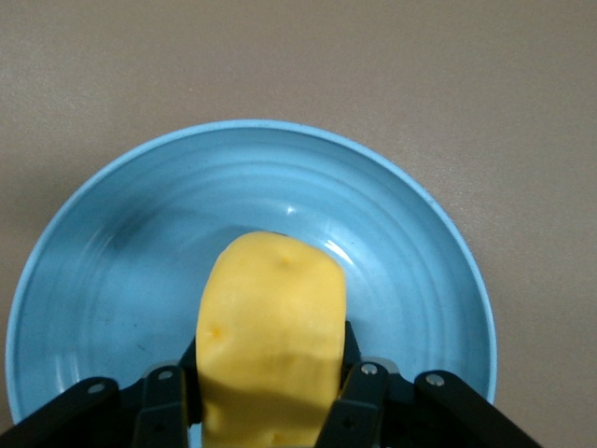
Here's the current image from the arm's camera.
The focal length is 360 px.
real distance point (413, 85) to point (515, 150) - 5.6 centimetres
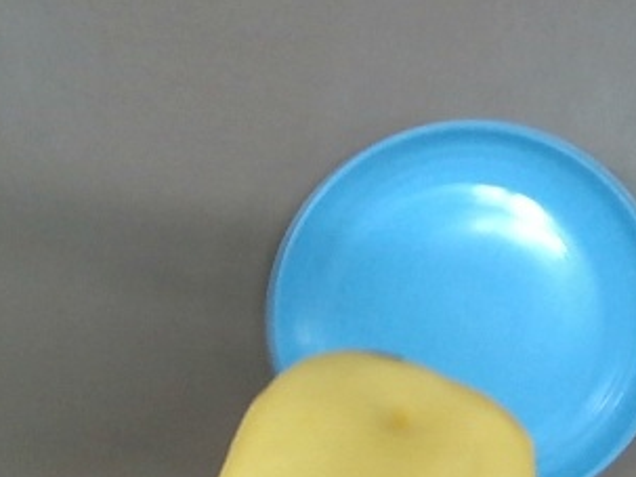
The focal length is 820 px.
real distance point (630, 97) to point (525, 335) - 12.8 centimetres
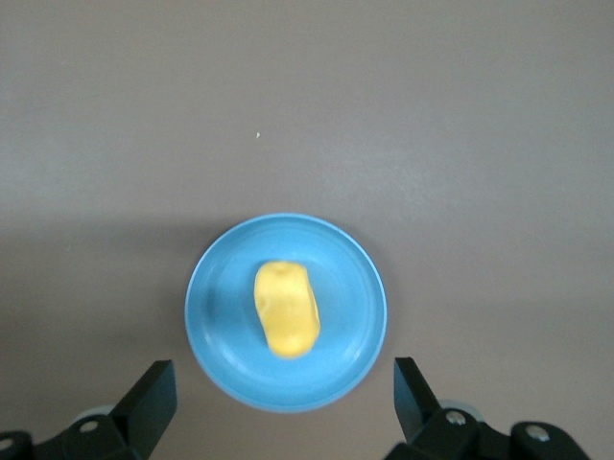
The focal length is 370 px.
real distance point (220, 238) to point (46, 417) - 27.5 centimetres
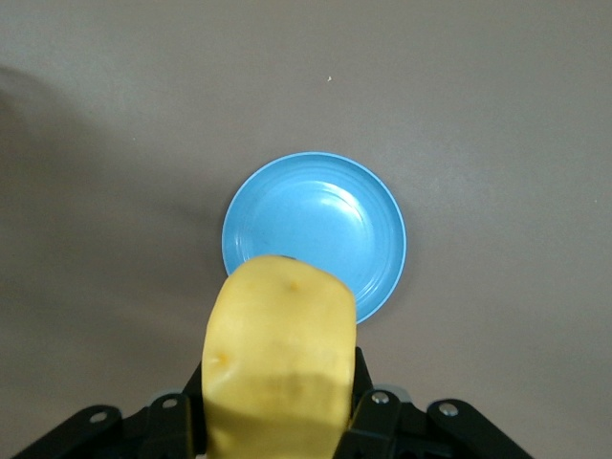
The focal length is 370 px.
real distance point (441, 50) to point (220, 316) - 36.4 centimetres
